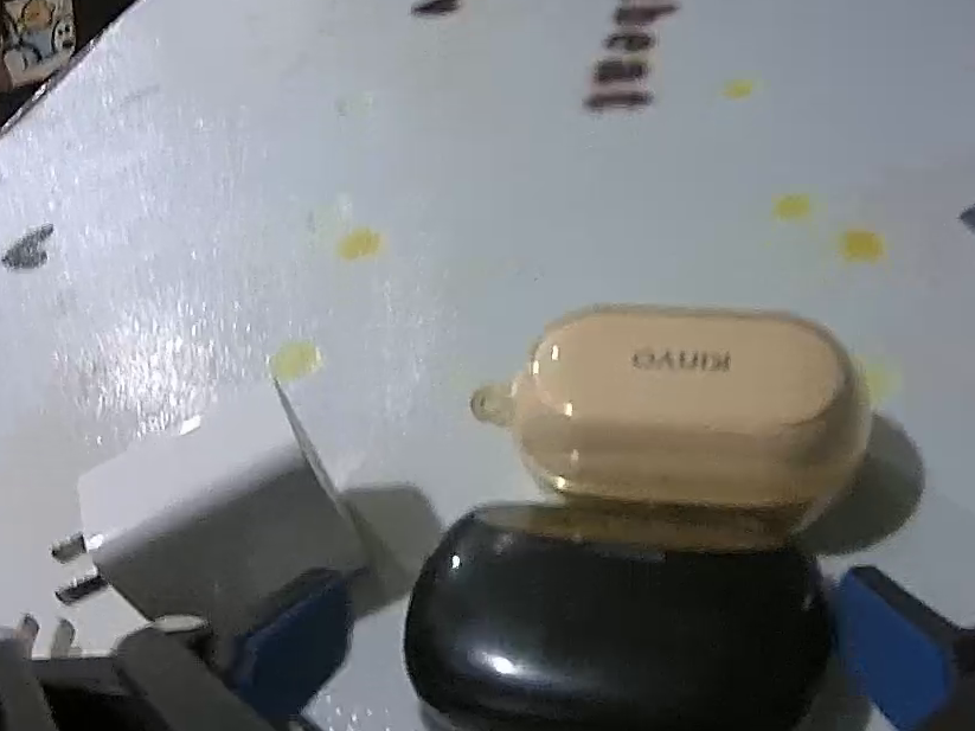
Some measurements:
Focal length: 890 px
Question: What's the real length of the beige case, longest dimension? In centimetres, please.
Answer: Approximately 7.2 cm.

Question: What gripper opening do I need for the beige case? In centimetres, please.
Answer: I'd say 4.0 cm.

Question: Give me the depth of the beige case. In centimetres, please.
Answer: 16.5 cm.

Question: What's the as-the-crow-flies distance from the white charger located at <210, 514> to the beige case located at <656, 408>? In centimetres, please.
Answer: That's roughly 8.8 cm.

